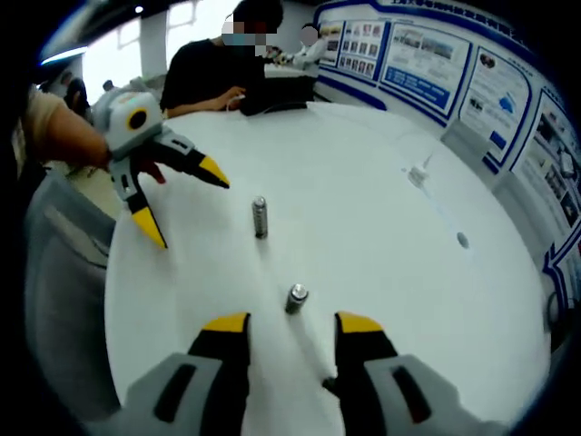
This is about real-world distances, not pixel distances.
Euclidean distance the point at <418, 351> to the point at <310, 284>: 16.2 centimetres
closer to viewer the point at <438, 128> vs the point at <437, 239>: the point at <437, 239>
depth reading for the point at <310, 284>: 20.1 centimetres
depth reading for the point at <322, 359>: 15.0 centimetres
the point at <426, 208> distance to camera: 31.0 centimetres
